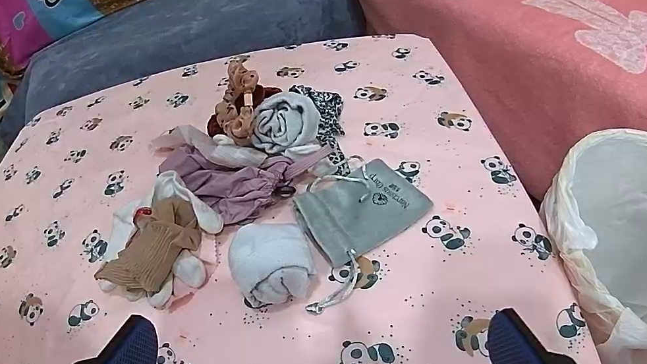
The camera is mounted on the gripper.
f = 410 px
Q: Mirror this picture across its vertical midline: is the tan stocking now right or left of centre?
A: right
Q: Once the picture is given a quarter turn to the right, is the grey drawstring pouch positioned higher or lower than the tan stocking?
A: lower
